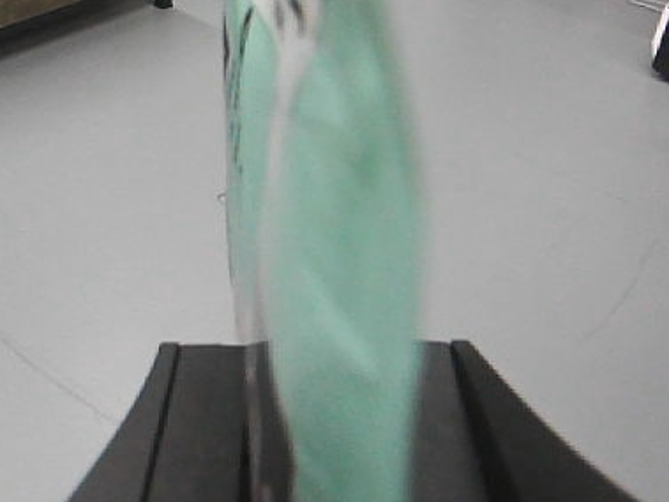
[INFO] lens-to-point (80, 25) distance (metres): 2.65
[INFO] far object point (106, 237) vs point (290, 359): point (106, 237)
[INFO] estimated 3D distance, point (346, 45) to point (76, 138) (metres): 2.18
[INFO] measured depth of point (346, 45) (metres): 0.08
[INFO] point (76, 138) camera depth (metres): 2.14
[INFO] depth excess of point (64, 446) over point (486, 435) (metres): 1.32
